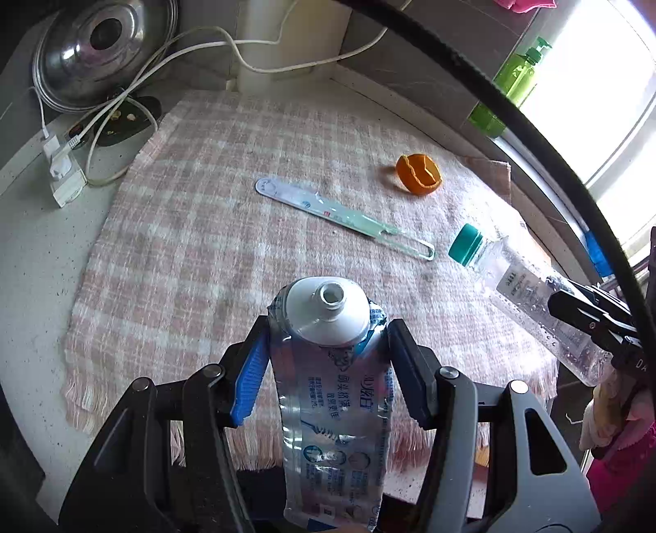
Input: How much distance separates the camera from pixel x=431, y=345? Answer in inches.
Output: It's about 10.1 inches away.
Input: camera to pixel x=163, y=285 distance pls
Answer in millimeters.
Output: That's 224 millimeters.
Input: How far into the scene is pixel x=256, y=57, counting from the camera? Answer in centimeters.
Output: The camera is 32.3 centimeters from pixel x=256, y=57.
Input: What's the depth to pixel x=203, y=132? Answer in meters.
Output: The camera is 0.350 meters from pixel x=203, y=132.
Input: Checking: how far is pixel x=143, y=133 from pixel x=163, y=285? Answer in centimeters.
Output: Looks like 30.8 centimeters.
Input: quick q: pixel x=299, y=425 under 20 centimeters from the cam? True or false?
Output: True
